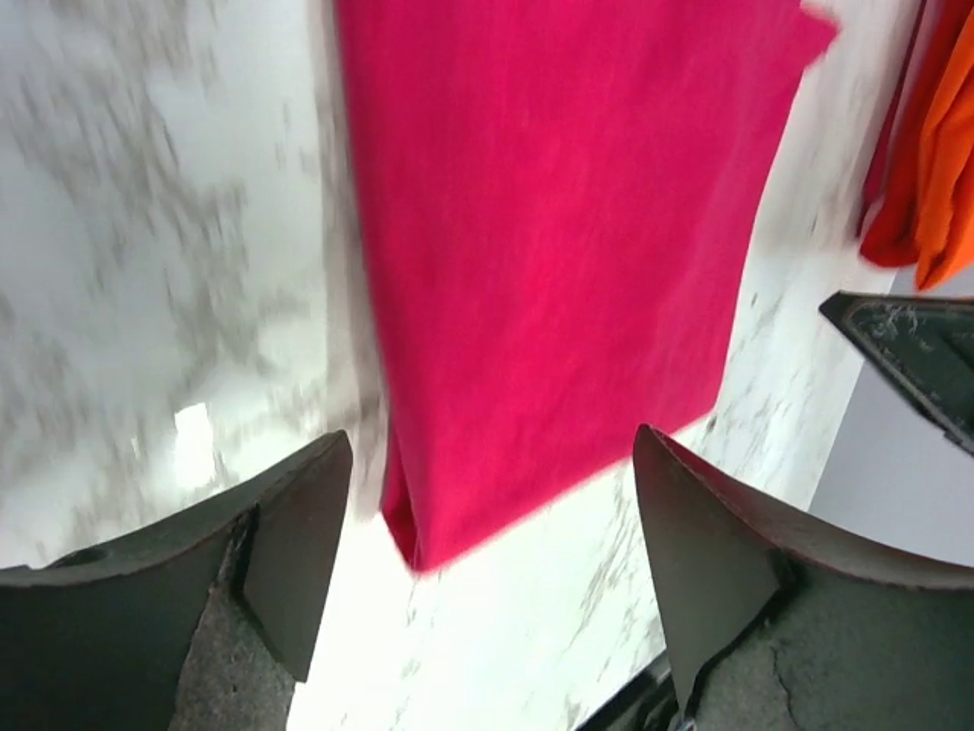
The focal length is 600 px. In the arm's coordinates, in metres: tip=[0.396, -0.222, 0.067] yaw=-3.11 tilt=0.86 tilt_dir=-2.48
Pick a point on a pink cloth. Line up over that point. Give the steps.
Pink cloth: pixel (563, 159)
Where the gripper would land: (390, 387)
Offset right in the image ≈ 0.071 m
Offset up in the image ≈ 0.060 m
Image right, in the arm's axes = (cos(yaw), sin(yaw)) = (cos(-3.11), sin(-3.11)) = (-1.000, -0.032)
Image up, in the arm's axes = (-sin(yaw), cos(yaw)) = (0.032, -1.000)
Move = offset right × image right + offset up × image up = 0.071 × (-1.000, -0.032) + 0.060 × (0.032, -1.000) = (-0.069, -0.062) m
Goal = tip + move = (0.396, -0.222) + (-0.069, -0.062) = (0.327, -0.284) m
Length of the move = √((-0.069)² + (-0.062)²) = 0.093 m
Lined up already (within 0.02 m)? 0.093 ≥ 0.02, so no
